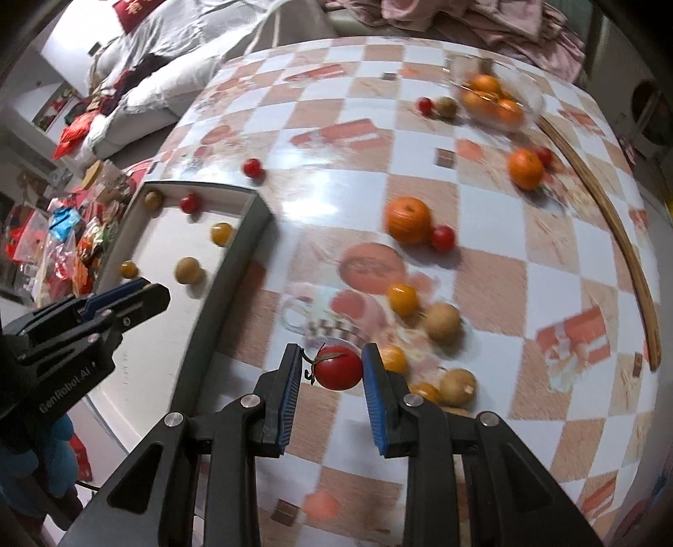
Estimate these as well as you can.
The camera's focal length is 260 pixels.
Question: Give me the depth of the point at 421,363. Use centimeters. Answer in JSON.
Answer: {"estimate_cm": 16.9}

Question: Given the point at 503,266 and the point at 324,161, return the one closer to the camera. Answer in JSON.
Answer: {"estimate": "point at 503,266"}

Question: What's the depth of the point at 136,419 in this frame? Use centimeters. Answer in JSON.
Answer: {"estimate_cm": 19.8}

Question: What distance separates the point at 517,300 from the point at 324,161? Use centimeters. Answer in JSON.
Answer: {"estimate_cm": 21.6}

